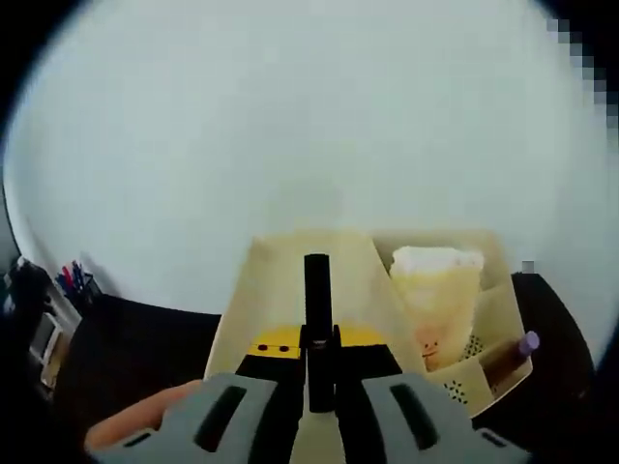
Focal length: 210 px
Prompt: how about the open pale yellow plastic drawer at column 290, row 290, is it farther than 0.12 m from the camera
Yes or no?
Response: yes

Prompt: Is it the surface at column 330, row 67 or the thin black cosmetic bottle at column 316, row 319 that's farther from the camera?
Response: the surface at column 330, row 67

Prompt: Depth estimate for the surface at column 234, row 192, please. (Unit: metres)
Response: about 0.188 m

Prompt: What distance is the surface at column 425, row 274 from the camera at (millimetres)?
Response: about 164 mm

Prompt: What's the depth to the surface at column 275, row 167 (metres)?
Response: about 0.178 m

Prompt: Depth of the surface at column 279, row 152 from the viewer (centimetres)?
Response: about 17.1 cm

